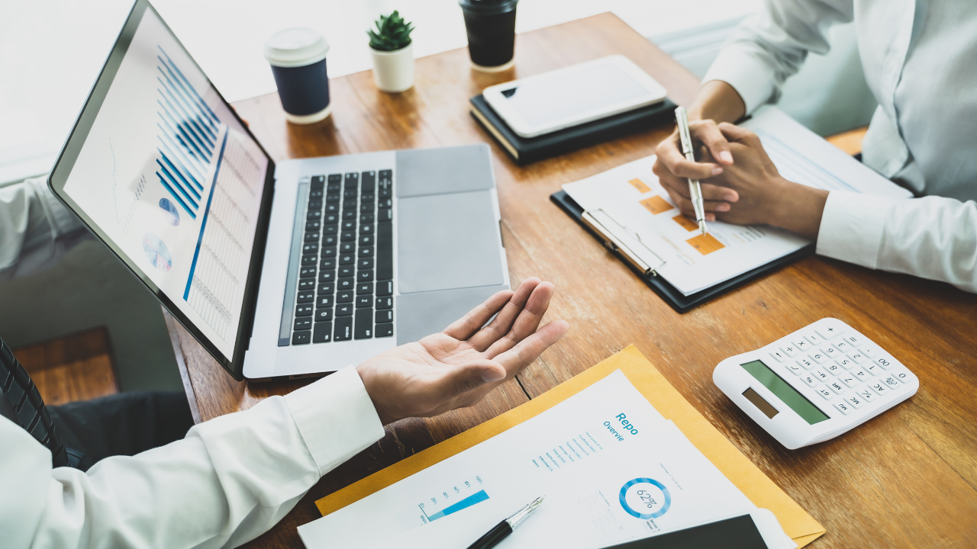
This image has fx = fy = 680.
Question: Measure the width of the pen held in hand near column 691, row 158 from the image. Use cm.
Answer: Roughly 0.8 centimeters

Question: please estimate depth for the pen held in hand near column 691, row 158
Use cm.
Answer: Roughly 62.0 centimeters

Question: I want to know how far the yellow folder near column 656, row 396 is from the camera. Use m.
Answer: Roughly 0.477 meters

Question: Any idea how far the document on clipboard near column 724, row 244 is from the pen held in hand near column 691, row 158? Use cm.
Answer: Roughly 8.7 centimeters

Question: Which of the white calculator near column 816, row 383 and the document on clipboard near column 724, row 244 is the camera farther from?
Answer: The document on clipboard

